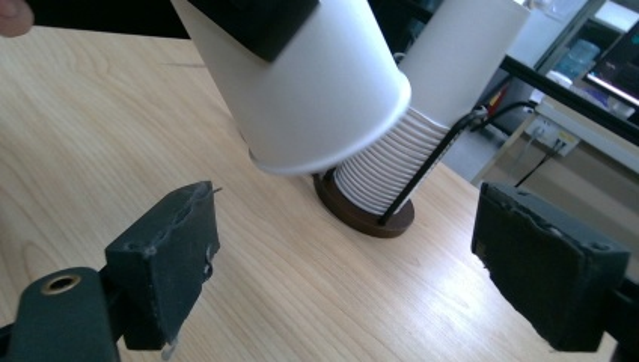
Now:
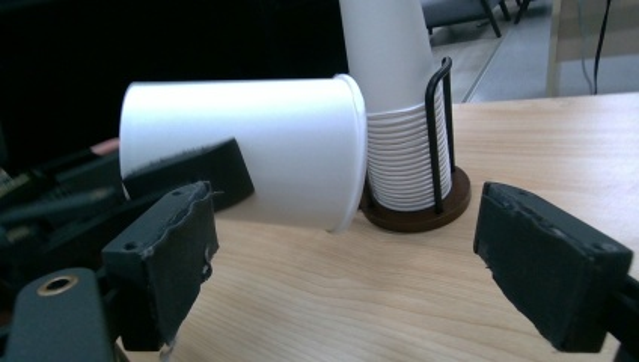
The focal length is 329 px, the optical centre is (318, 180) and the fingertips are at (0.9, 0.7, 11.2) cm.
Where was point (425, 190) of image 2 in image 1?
[384, 199]
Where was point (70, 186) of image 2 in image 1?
out of view
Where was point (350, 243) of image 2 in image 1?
[289, 197]
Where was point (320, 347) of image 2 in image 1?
[223, 278]
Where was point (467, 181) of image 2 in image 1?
[412, 215]
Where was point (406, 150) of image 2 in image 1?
[401, 154]
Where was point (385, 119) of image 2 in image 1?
[411, 117]
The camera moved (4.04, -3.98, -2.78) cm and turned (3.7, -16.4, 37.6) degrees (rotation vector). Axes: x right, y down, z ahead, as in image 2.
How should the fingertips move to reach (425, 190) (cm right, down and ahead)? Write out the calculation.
In image 1: (384, 199)
Lens distortion: small
With the camera's turn undone = (384, 199) rotated by (-3.7, 16.4, -37.6) degrees = (489, 141)
Disparity in x = 489 - 425 = 64 px
Pixels from centre = 489 - 318 = 171 px
Depth = (focal length * move right - pixels from centre * move ahead) / disparity = (329 * 4.04 - 171 * (-2.78)) / 64 = (1329.16 - (-475.38)) / 64 = 1804.54 / 64 = 28.2 cm
Right of the camera = (x - centre x) * depth / focal length = (425 - 318) * 28.2 / 329 = 9.2 cm
Down from the camera = (y - centre y) * depth / focal length = (190 - 180) * 28.2 / 329 = 0.9 cm
From the fingertips = (right, down, depth) - fingertips = (9.2, 0.9, 28.2) - (0.9, 0.7, 11.2) = (8.3, 0.2, 17.0) cm
Between the fingers? no
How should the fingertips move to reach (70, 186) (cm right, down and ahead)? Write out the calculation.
In image 1: out of view, so can't triangulate
Estimated depth ~ 14.8 cm
Right of the camera = (x - centre x) * depth / focal length = (70 - 318) * 14.8 / 329 = -11.2 cm
Down from the camera = (y - centre y) * depth / focal length = (186 - 180) * 14.8 / 329 = 0.3 cm
From the fingertips = (right, down, depth) - fingertips = (-11.2, 0.3, 14.8) - (0.9, 0.7, 11.2) = (-12.1, -0.4, 3.6) cm
Between the fingers? no
